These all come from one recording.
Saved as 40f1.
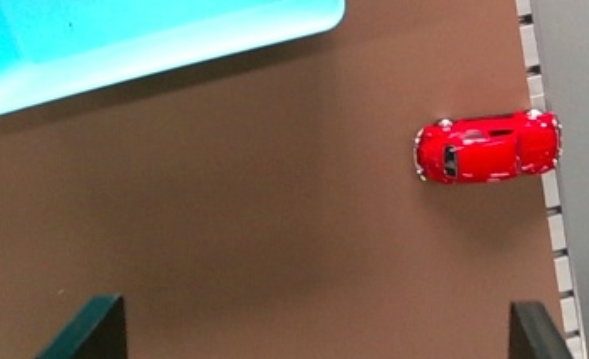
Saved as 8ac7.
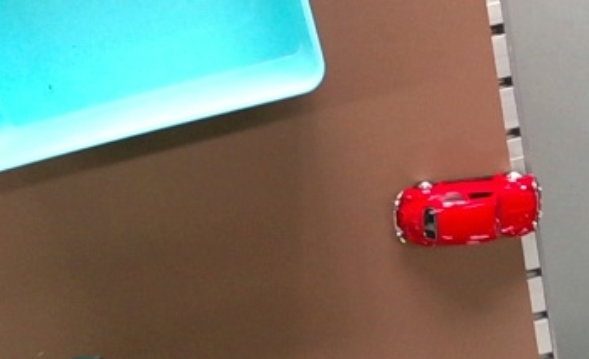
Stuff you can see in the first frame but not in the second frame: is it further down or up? down
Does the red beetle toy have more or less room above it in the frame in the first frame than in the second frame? less
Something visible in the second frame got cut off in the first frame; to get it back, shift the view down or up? up
